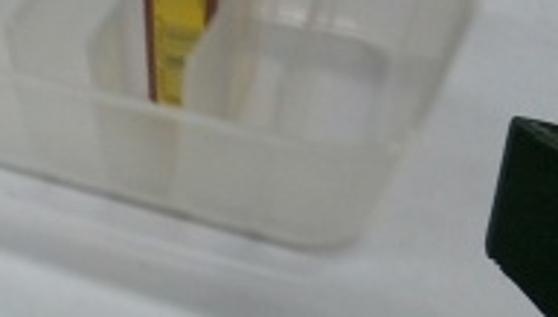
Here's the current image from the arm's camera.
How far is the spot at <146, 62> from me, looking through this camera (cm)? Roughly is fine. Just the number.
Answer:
21
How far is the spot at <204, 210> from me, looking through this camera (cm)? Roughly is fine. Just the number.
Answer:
20
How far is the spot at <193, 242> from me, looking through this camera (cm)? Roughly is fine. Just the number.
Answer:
20
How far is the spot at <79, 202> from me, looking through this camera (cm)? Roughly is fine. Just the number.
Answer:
21
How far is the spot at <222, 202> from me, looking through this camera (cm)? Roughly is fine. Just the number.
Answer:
19
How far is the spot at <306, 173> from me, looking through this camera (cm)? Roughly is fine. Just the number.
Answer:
17
